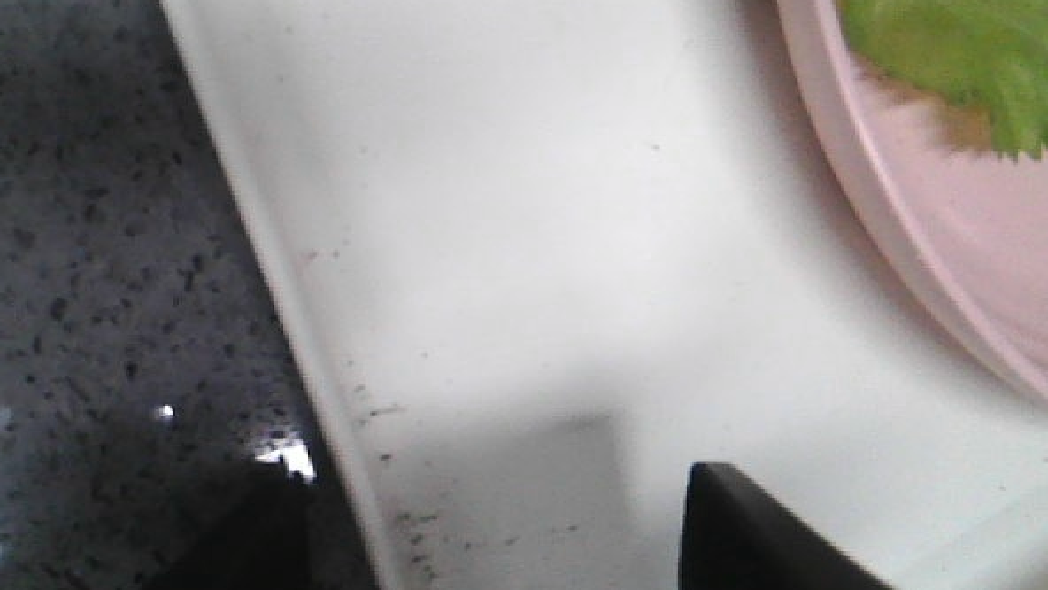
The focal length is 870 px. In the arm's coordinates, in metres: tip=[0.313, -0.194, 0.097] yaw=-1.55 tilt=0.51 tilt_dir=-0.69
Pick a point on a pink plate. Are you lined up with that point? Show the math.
Pink plate: pixel (972, 224)
Going straight down, the gripper lands at: (452, 504)
Gap right in the image: about 0.101 m
Gap up in the image: about 0.047 m
Image right, in the arm's axes = (cos(yaw), sin(yaw)) = (cos(-1.55), sin(-1.55)) = (0.021, -1.000)
Image up, in the arm's axes = (-sin(yaw), cos(yaw)) = (1.000, 0.021)
Move = gap right * image right + gap up * image up = 0.101 * (0.021, -1.000) + 0.047 * (1.000, 0.021) = (0.049, -0.100) m
Target = tip + move = (0.313, -0.194) + (0.049, -0.100) = (0.362, -0.294) m
Length of the move = sqrt(0.049^2 + (-0.100)^2) = 0.111 m
Lined up (within 0.02 m)? 0.111 >= 0.02, so no
